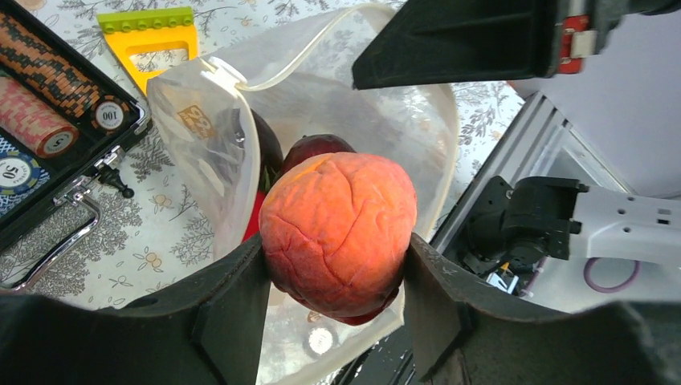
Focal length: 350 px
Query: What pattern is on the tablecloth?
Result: Flowers and leafy sprigs
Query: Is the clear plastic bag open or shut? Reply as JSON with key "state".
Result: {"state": "open"}
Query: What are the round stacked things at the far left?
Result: They are poker chips in a black case.
Query: Which one is less deep in the scene, the orange-peach toy fruit at pixel (x=337, y=228) or the point at (x=552, y=141)?
Result: Closer: the orange-peach toy fruit at pixel (x=337, y=228)
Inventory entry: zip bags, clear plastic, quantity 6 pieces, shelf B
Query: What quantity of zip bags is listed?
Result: 6 pieces
Query: Measure the point at (x=625, y=269) to the orange-peach toy fruit at pixel (x=337, y=228), straight line. Measure in inches. No need to be exact.
Result: Roughly 27 inches in a straight line.
